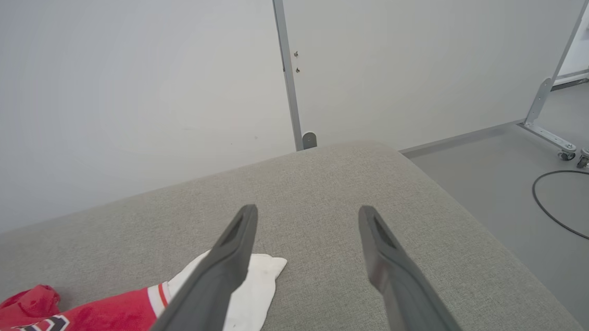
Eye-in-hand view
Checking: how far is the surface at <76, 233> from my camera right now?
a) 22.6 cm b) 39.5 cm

b

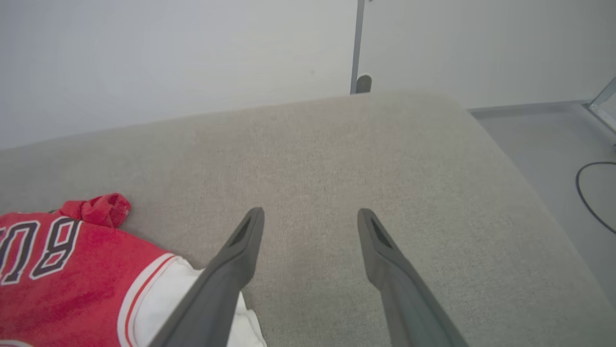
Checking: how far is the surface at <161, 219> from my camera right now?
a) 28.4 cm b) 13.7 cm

a

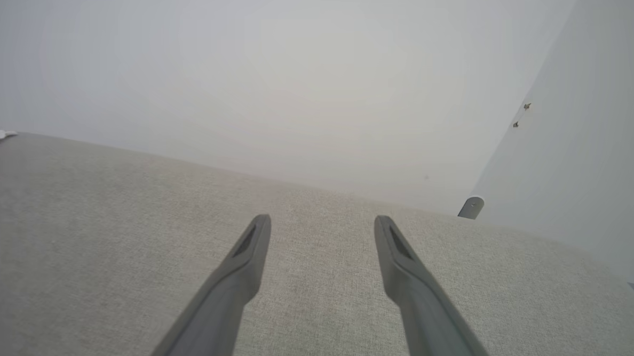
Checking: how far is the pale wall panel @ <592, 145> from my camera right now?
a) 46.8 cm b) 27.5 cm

a

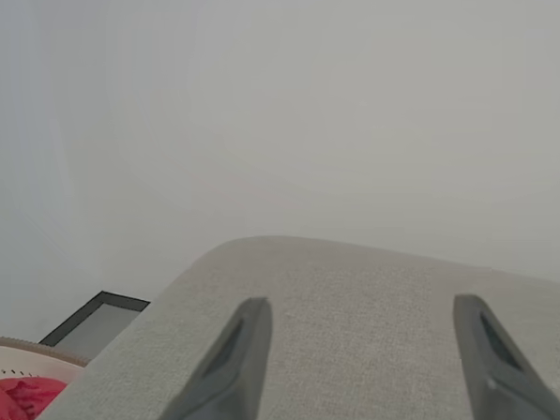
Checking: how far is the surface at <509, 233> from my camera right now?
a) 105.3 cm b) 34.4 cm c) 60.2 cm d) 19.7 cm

c

